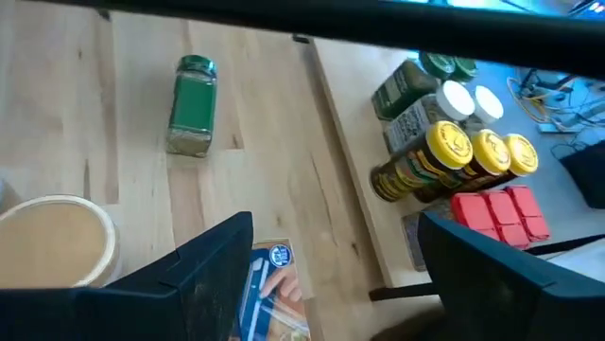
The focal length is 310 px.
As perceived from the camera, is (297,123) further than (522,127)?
No

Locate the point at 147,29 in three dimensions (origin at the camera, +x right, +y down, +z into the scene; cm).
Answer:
(-20.3, -17.9, 38.3)

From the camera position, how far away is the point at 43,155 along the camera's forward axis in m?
0.28

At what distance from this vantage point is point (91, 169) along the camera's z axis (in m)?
0.29

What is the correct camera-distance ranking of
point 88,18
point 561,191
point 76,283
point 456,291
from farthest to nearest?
point 561,191, point 88,18, point 76,283, point 456,291

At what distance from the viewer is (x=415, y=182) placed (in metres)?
0.33

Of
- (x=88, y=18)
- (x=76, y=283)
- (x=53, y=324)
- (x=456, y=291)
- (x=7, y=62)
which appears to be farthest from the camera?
(x=88, y=18)

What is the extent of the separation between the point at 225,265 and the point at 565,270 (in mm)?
78

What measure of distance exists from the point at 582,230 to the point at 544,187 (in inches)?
15.46

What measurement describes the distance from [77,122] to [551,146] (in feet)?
10.21

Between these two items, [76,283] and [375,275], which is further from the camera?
[375,275]

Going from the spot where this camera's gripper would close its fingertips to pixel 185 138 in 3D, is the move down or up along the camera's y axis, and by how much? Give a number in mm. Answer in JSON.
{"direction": "up", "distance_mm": 52}

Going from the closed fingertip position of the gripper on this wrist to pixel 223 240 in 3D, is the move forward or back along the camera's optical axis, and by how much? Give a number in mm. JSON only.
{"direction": "back", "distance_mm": 28}

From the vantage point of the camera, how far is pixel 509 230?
0.32 metres

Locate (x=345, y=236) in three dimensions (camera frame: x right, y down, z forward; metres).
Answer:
(0.046, 0.079, 0.379)

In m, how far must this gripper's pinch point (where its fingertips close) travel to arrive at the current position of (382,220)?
0.26

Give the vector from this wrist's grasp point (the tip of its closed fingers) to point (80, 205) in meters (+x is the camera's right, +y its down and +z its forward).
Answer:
(-0.143, 0.000, 0.068)

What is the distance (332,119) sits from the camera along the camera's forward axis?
454 millimetres

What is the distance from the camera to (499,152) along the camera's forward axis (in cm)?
32.1

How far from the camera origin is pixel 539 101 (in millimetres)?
2708

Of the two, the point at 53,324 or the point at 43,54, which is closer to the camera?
the point at 53,324

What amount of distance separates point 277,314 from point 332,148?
0.24 m

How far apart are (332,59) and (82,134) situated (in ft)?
1.05

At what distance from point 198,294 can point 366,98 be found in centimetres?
41.0

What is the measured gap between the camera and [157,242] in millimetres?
288

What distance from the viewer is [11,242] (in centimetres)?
16.2

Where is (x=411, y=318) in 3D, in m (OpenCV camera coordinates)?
(0.124, 0.176, 0.368)
